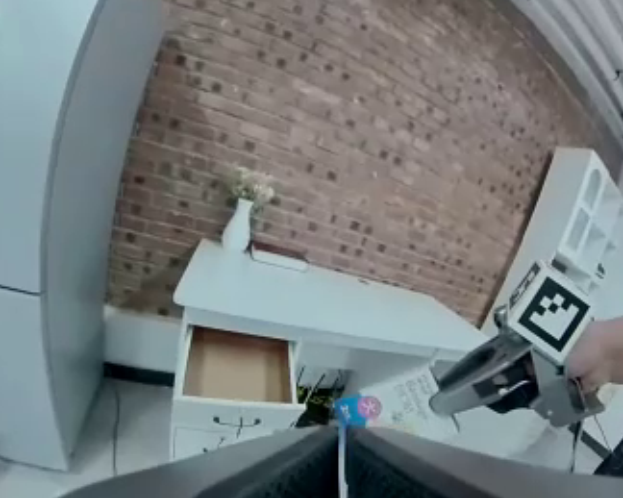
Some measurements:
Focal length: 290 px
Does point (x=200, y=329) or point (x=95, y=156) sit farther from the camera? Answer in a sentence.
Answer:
Point (x=200, y=329) is more distant.
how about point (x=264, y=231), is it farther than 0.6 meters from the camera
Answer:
Yes
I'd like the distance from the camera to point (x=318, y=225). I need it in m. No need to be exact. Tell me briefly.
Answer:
Roughly 1.4 meters from the viewpoint.
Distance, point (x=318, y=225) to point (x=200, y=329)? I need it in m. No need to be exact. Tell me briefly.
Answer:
Around 0.8 meters, point to point.
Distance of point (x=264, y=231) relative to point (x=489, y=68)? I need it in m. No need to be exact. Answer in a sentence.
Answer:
That's roughly 1.7 meters.
